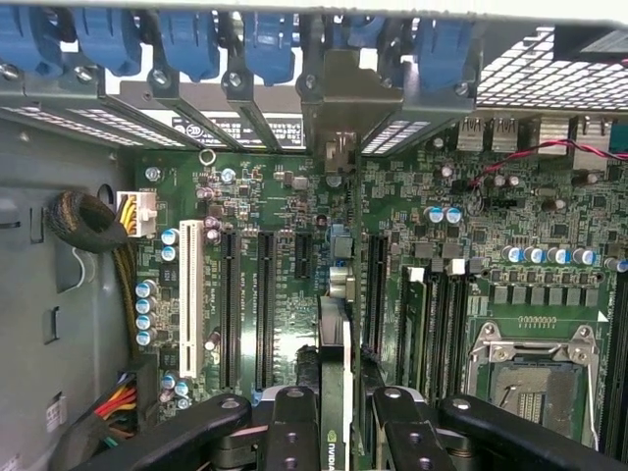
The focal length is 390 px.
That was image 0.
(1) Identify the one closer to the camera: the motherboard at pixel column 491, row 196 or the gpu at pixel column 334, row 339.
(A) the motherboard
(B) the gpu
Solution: B
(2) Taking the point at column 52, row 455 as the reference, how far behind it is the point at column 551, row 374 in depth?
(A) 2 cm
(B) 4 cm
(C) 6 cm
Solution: C
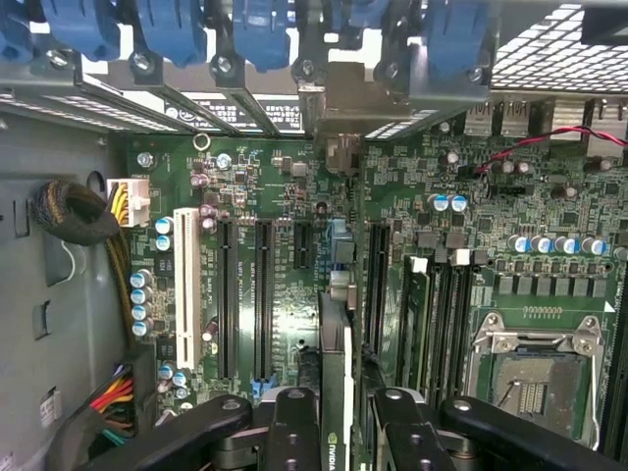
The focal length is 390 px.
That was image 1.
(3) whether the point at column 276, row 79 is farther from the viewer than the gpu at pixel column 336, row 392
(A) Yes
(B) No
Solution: B
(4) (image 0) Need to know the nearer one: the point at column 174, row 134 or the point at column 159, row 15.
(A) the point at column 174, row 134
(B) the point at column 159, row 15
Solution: B
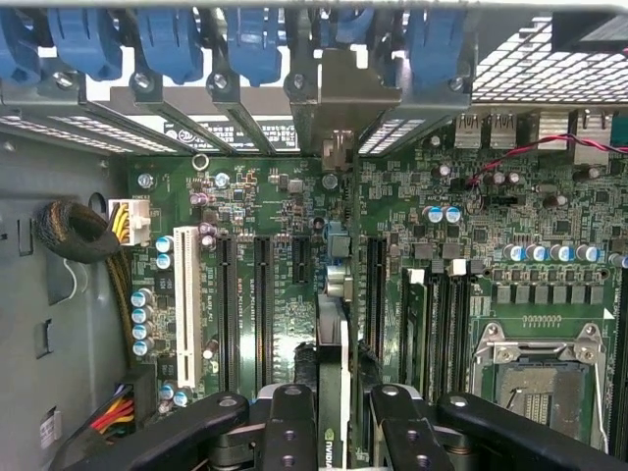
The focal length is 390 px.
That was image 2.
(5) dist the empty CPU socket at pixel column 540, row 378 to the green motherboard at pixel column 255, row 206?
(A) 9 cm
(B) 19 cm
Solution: B
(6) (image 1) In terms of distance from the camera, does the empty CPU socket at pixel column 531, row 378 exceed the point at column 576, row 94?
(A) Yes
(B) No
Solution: A
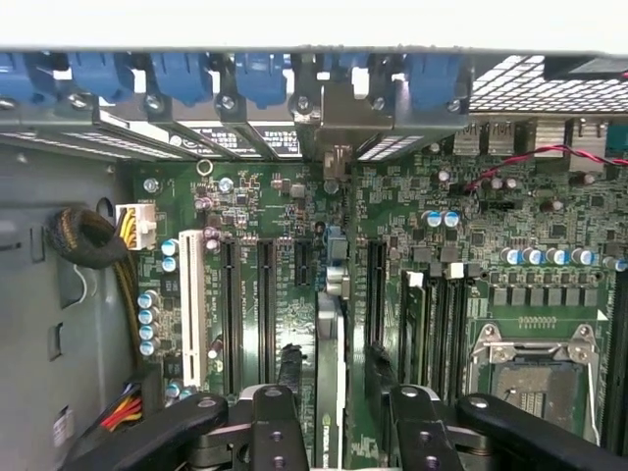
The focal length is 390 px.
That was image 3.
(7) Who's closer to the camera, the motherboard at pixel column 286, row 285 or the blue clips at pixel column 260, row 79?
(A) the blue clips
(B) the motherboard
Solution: A
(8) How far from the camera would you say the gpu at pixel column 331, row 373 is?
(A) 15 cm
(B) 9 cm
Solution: A
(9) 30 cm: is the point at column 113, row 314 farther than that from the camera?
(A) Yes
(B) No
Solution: B
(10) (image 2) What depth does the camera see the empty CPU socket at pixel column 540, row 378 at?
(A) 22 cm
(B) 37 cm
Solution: A
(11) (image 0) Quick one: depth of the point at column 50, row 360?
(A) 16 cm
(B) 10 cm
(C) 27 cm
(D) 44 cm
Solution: A
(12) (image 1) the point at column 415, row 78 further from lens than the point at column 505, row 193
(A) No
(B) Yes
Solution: A
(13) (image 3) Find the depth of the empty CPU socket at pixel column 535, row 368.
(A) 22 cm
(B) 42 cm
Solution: A
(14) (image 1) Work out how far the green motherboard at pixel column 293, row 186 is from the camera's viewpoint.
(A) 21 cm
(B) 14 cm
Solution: A
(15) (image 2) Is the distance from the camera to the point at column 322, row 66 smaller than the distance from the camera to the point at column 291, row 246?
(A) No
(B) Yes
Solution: B
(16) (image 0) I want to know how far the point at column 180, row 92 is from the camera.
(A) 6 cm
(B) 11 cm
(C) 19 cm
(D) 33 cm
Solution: B
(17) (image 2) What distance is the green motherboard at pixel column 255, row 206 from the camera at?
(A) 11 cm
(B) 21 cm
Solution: B
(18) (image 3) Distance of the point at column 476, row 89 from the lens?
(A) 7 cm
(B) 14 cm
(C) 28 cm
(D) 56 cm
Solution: B
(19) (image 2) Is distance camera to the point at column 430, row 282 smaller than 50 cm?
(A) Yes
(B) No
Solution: A
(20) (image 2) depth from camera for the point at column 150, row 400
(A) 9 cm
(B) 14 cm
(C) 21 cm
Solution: C
